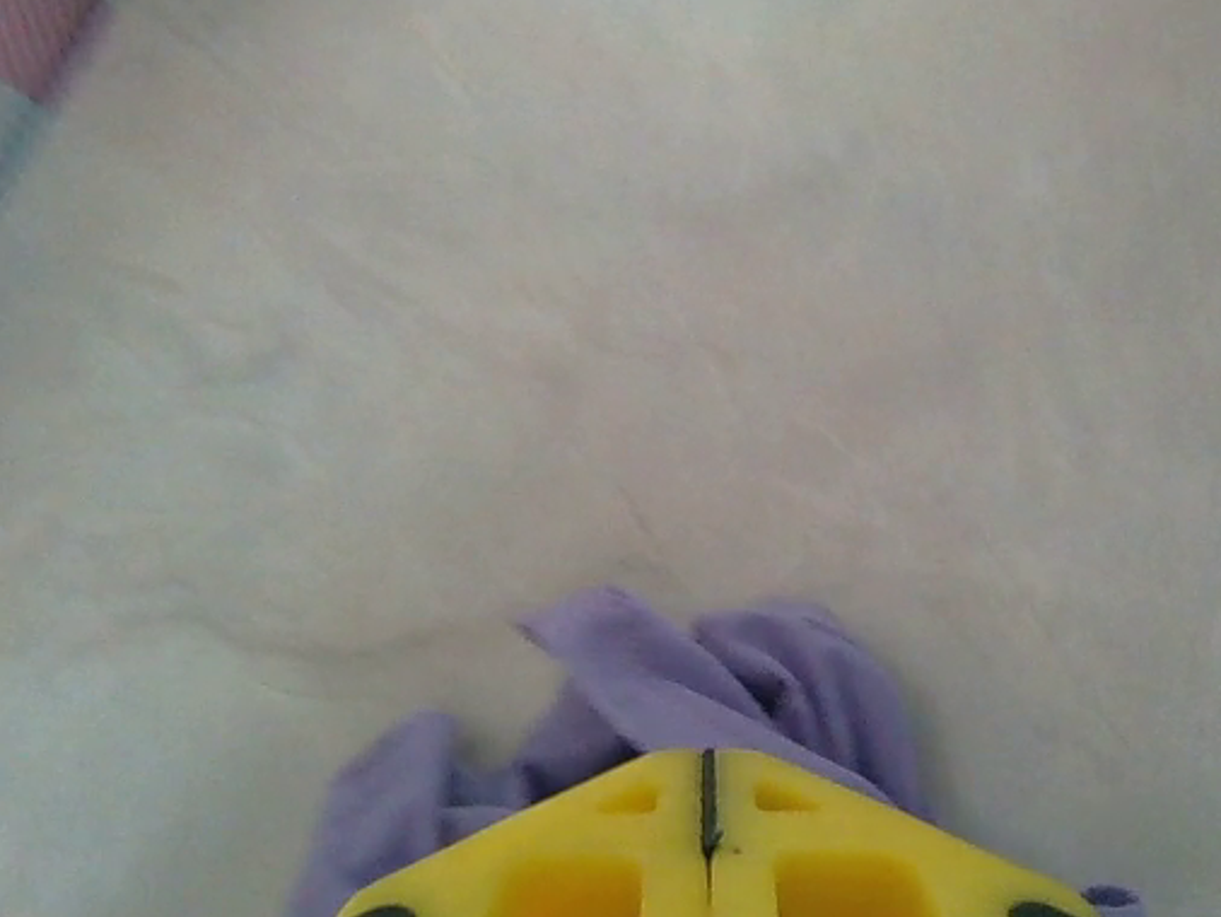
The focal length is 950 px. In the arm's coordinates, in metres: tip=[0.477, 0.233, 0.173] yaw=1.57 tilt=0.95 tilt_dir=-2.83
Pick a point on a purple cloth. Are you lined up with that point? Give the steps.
Purple cloth: pixel (770, 679)
Where the gripper would land if lowered straight down: (971, 841)
Gap right in the image ≈ -0.036 m
Gap up in the image ≈ 0.035 m
Image right, in the arm's axes = (cos(yaw), sin(yaw)) = (cos(1.57), sin(1.57)) = (0.001, 1.000)
Image up, in the arm's axes = (-sin(yaw), cos(yaw)) = (-1.000, 0.001)
Move = gap right × image right + gap up × image up = -0.036 × (0.001, 1.000) + 0.035 × (-1.000, 0.001) = (-0.035, -0.036) m
New position = tip + move = (0.477, 0.233) + (-0.035, -0.036) = (0.442, 0.197) m
Length of the move = √((-0.035)² + (-0.036)²) = 0.050 m
Lined up (within 0.02 m)? 0.050 ≥ 0.02, so no
